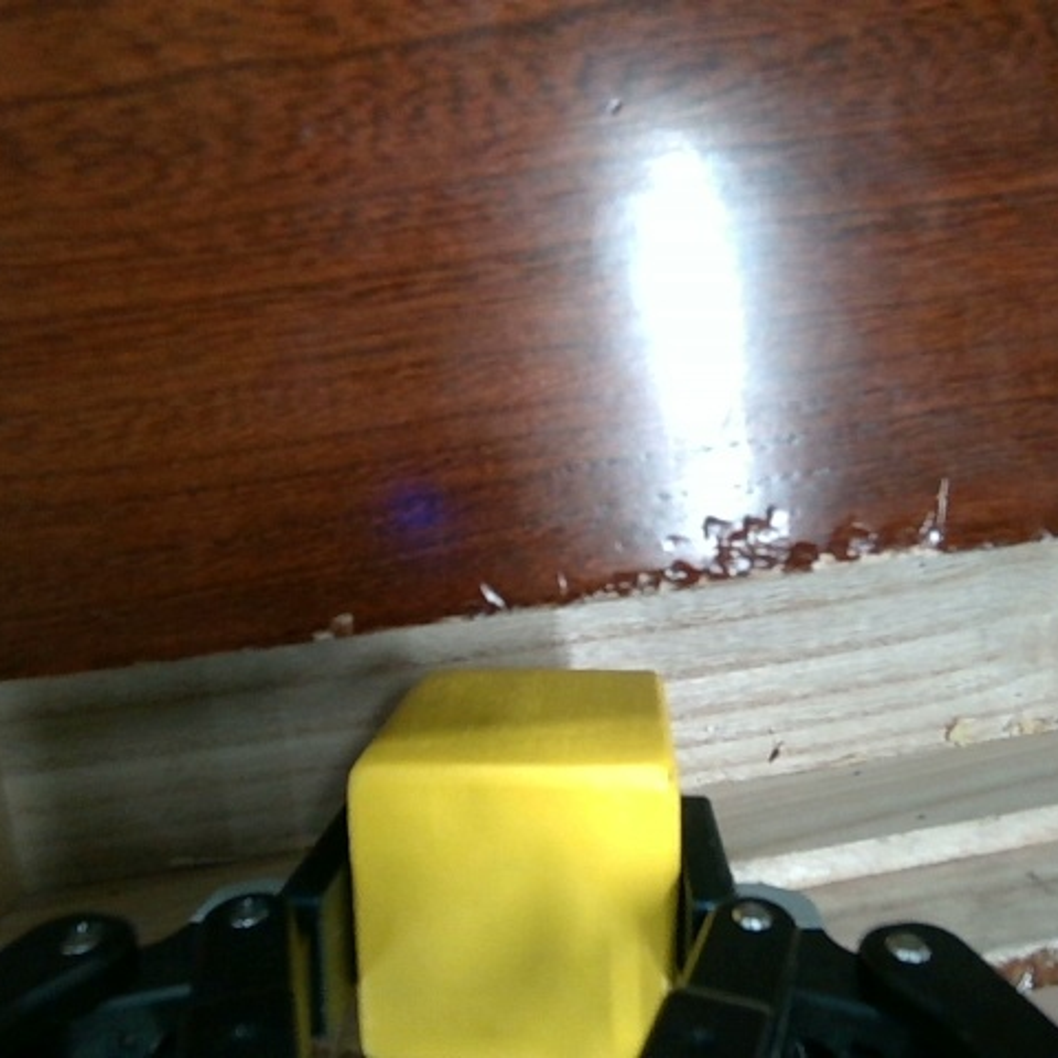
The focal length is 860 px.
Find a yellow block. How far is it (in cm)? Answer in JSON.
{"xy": [512, 799], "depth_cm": 12.8}
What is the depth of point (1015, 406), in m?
0.126
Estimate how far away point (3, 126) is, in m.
0.105
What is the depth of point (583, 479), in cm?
11.8
